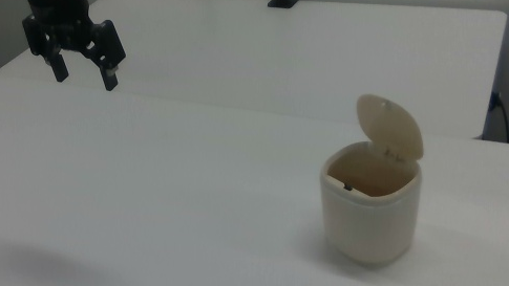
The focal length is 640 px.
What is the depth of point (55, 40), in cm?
87.2
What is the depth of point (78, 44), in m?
0.857
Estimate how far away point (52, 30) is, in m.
0.874
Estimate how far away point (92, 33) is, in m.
0.848
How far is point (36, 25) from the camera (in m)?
0.895
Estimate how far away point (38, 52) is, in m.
0.920
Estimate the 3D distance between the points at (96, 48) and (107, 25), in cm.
4.4
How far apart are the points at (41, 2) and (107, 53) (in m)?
0.107
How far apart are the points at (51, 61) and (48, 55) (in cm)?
1.5
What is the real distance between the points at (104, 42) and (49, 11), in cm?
8.0
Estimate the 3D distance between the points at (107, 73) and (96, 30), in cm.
7.3
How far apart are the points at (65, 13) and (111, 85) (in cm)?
12.4
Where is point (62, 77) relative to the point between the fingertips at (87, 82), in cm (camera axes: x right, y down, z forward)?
-4.0, -0.9, 1.7
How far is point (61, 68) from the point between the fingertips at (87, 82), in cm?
4.7
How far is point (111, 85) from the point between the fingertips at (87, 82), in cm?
5.3
